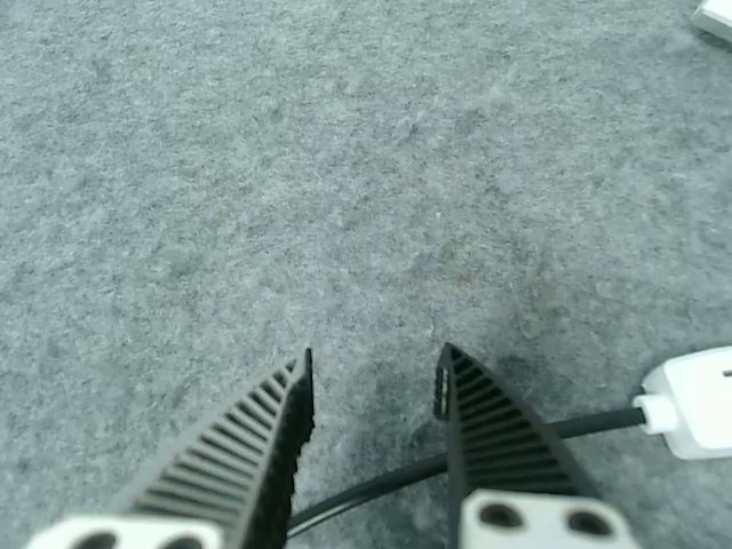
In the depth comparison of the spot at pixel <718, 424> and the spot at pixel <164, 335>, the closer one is the spot at pixel <718, 424>.
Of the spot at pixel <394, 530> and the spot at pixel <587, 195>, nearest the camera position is the spot at pixel <394, 530>.
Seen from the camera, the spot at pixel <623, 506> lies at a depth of 160 mm.
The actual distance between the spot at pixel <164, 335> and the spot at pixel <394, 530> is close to 111 mm.
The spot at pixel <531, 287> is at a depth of 200 mm.
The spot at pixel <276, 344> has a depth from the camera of 196 mm.
